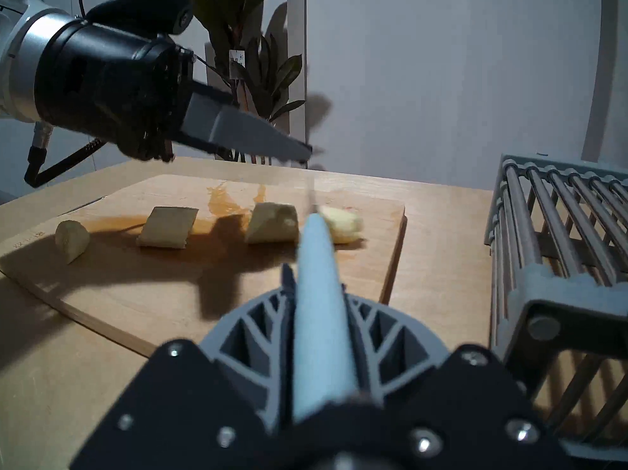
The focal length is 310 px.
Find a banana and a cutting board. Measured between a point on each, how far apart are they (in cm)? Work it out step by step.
Banana: pixel (166, 228), depth ~ 23.7 cm
Cutting board: pixel (170, 290), depth ~ 20.0 cm
Gap in the image plane ~ 4.5 cm
Depth gap = 23.7 - 20.0 = 3.7 cm
Total distance = sqrt(gap in the image plane**2 + depth gap**2) = sqrt(4.5**2 + 3.7**2) = 5.8 cm
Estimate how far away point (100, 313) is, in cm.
17.6
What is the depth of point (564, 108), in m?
1.08
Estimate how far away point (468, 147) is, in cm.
127.2
